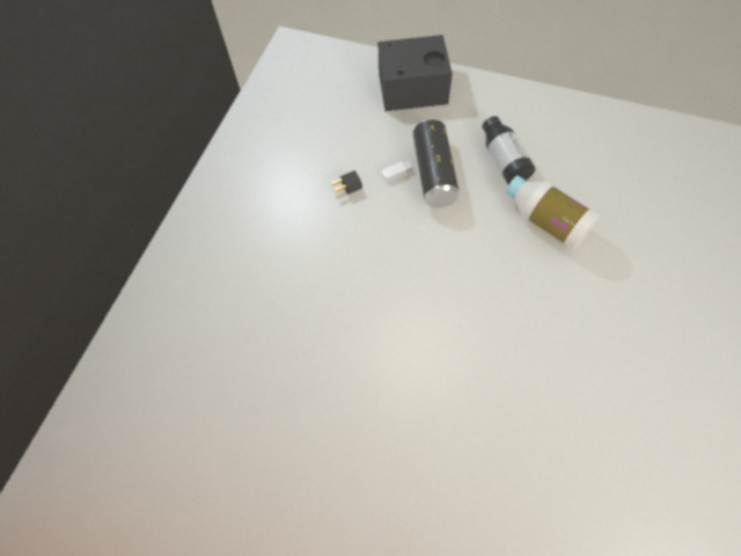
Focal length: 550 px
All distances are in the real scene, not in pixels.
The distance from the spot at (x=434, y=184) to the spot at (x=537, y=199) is 14.5 cm.
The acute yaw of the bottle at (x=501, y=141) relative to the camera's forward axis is 15°.
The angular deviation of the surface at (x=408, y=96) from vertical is 0°.
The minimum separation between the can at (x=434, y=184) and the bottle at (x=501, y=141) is 5.7 cm.
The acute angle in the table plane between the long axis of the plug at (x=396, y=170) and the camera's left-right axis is 26°.
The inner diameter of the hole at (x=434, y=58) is 3.6 cm.
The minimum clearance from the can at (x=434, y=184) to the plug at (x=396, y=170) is 1.0 cm.
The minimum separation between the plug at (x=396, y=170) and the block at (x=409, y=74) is 11.5 cm.
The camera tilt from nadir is 27°.
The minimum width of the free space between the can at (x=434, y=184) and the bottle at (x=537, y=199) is 6.8 cm.
